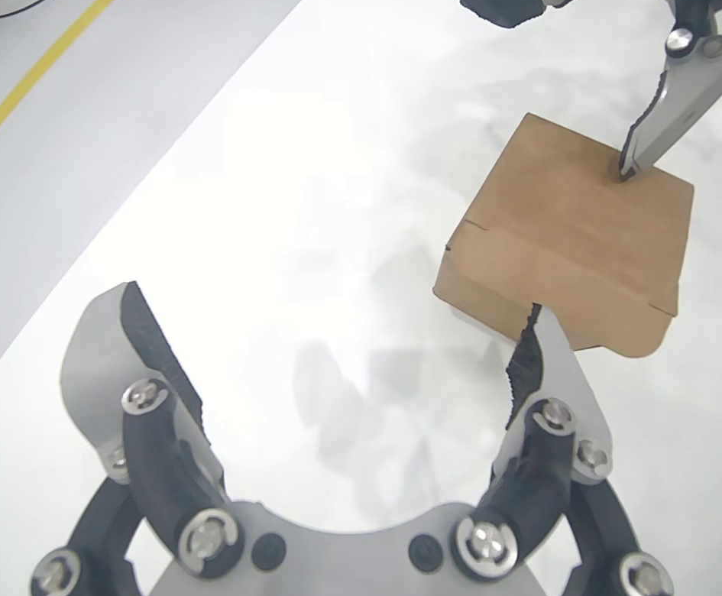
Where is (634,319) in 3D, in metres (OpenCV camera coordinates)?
(0.113, 0.009, 0.150)

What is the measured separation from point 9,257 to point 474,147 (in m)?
1.500

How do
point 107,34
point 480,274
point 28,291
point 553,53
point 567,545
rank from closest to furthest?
1. point 480,274
2. point 567,545
3. point 553,53
4. point 28,291
5. point 107,34

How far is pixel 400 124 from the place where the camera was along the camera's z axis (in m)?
0.275

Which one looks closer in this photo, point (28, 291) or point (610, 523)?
point (610, 523)

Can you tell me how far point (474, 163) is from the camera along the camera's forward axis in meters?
0.262

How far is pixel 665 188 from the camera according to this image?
16.6 cm

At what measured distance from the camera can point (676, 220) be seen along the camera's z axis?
0.524 feet

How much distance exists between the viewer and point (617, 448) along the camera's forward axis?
0.213m

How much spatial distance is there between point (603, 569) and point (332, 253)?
22.0 cm

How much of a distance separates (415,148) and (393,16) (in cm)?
13.1

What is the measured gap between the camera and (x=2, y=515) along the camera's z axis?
0.800 ft

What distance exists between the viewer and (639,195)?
16.5 cm

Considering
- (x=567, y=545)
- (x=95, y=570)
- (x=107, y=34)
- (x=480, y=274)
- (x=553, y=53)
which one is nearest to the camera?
(x=95, y=570)

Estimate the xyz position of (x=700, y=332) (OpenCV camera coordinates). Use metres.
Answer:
(0.211, 0.021, 0.221)

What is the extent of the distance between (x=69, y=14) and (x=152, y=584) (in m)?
2.029

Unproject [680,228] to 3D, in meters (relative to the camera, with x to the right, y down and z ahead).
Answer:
(0.142, -0.031, 0.158)

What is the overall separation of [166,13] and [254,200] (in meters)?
1.482

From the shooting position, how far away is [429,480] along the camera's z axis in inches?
8.67

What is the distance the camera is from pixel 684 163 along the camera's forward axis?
244 mm

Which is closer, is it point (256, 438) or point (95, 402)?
point (95, 402)

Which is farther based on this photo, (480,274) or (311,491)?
(311,491)

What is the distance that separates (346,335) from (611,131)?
0.237 m
